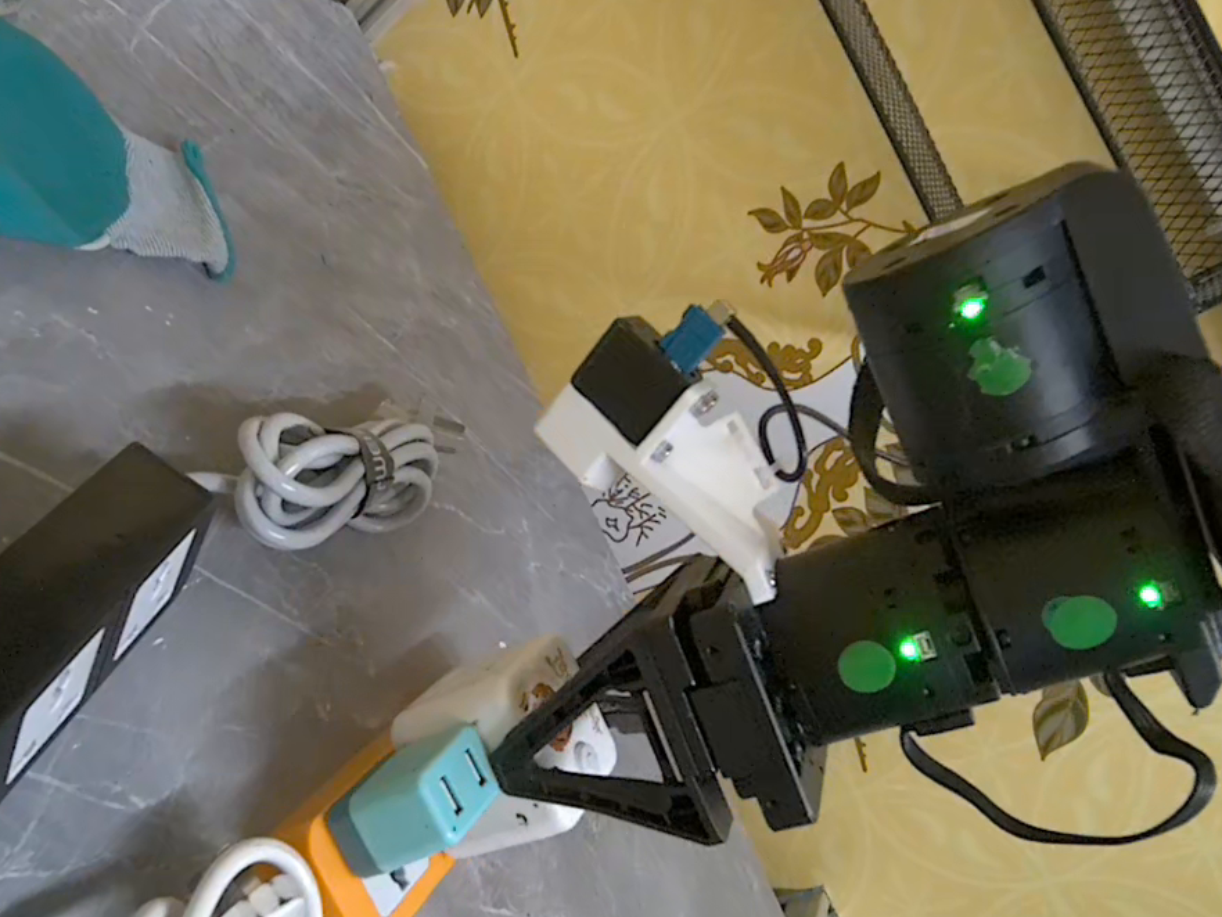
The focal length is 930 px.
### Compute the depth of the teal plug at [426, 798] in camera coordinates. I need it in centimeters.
29.2 cm

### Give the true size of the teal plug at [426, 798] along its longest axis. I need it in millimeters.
56 mm

